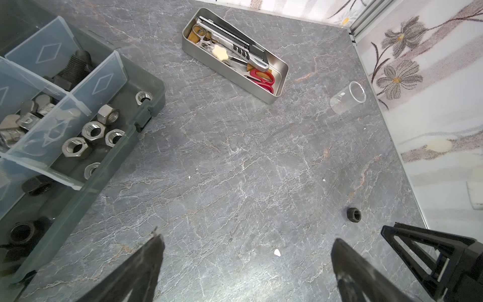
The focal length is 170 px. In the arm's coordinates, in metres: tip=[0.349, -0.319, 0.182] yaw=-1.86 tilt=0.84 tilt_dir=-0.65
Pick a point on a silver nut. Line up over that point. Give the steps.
Silver nut: at (76, 148)
Going straight down, the gripper lands at: (201, 221)
Offset right in the image: about -0.163 m
Offset up in the image: about 0.087 m
Image right, in the arm's axes = (cos(yaw), sin(yaw)) = (cos(-1.86), sin(-1.86)) = (-0.285, -0.958)
Image up, in the arm's axes = (-sin(yaw), cos(yaw)) = (0.958, -0.285)
Move = offset right * image right + offset up * image up = -0.163 * (-0.285, -0.958) + 0.087 * (0.958, -0.285) = (0.130, 0.131) m
Target = tip + move = (0.349, -0.319) + (0.130, 0.131) = (0.479, -0.188) m
Distance to move = sqrt(0.130^2 + 0.131^2) = 0.185 m
Lined up to begin with (within 0.02 m)? 0.185 >= 0.02, so no
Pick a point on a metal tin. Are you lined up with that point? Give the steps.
Metal tin: at (279, 67)
Going straight down, the gripper lands at: (201, 221)
Offset right in the image: about 0.140 m
Offset up in the image: about 0.285 m
Image right, in the arm's axes = (cos(yaw), sin(yaw)) = (cos(-1.86), sin(-1.86)) = (-0.285, -0.958)
Image up, in the arm's axes = (-sin(yaw), cos(yaw)) = (0.958, -0.285)
Move = offset right * image right + offset up * image up = 0.140 * (-0.285, -0.958) + 0.285 * (0.958, -0.285) = (0.233, -0.215) m
Target = tip + move = (0.349, -0.319) + (0.233, -0.215) = (0.582, -0.534) m
Distance to move = sqrt(0.233^2 + (-0.215)^2) = 0.317 m
Lined up (within 0.02 m)? 0.317 >= 0.02, so no
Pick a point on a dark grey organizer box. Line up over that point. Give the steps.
Dark grey organizer box: at (56, 209)
Going straight down, the gripper lands at: (201, 221)
Offset right in the image: about -0.166 m
Offset up in the image: about 0.019 m
Image right, in the arm's axes = (cos(yaw), sin(yaw)) = (cos(-1.86), sin(-1.86)) = (-0.285, -0.958)
Image up, in the arm's axes = (-sin(yaw), cos(yaw)) = (0.958, -0.285)
Move = offset right * image right + offset up * image up = -0.166 * (-0.285, -0.958) + 0.019 * (0.958, -0.285) = (0.066, 0.154) m
Target = tip + move = (0.349, -0.319) + (0.066, 0.154) = (0.415, -0.165) m
Distance to move = sqrt(0.066^2 + 0.154^2) = 0.168 m
Lined up to begin with (within 0.02 m)? 0.168 >= 0.02, so no
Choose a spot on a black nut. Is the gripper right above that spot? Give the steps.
Black nut: at (354, 216)
Going straight down, the gripper lands at: (201, 221)
Offset right in the image: about 0.306 m
Offset up in the image: about -0.001 m
Image right, in the arm's axes = (cos(yaw), sin(yaw)) = (cos(-1.86), sin(-1.86)) = (-0.285, -0.958)
Image up, in the arm's axes = (-sin(yaw), cos(yaw)) = (0.958, -0.285)
Move = offset right * image right + offset up * image up = 0.306 * (-0.285, -0.958) + (-0.001) * (0.958, -0.285) = (-0.088, -0.293) m
Target = tip + move = (0.349, -0.319) + (-0.088, -0.293) = (0.261, -0.612) m
Distance to move = sqrt((-0.088)^2 + (-0.293)^2) = 0.306 m
Lined up (within 0.02 m)? 0.306 >= 0.02, so no
